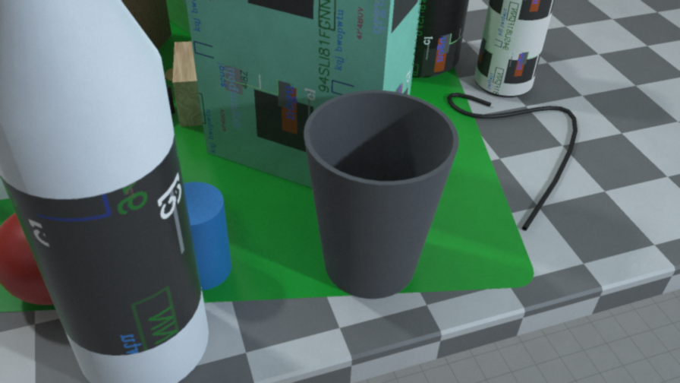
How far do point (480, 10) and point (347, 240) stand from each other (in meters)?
0.432

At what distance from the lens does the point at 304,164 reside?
488 millimetres

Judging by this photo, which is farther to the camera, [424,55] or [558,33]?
[558,33]

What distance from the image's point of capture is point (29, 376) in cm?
37.7

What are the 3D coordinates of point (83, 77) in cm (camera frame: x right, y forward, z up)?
(-9.4, 24.3, 4.2)

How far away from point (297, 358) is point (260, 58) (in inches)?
7.72

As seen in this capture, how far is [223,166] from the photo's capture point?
517 mm

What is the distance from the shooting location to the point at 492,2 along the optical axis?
555 mm

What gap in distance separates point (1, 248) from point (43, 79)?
0.182 m

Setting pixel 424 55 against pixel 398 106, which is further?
pixel 424 55

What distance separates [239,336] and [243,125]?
0.163m

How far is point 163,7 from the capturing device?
63.5 cm

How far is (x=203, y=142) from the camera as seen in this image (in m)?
0.538

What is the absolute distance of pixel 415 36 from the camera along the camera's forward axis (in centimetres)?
44.8

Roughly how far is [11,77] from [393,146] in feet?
0.786

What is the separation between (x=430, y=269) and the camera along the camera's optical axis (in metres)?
0.445

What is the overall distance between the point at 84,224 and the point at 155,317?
7.5 centimetres

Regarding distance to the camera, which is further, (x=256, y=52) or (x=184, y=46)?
(x=184, y=46)

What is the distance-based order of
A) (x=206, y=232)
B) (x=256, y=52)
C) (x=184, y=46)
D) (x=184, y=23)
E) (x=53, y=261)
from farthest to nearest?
(x=184, y=23) → (x=184, y=46) → (x=256, y=52) → (x=206, y=232) → (x=53, y=261)

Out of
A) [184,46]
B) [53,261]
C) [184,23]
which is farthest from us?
[184,23]

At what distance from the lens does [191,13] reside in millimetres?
446

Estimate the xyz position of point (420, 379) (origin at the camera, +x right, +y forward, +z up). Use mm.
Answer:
(138, 1134, -321)

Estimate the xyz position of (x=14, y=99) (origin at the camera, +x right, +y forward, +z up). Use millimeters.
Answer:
(-118, 241, 33)
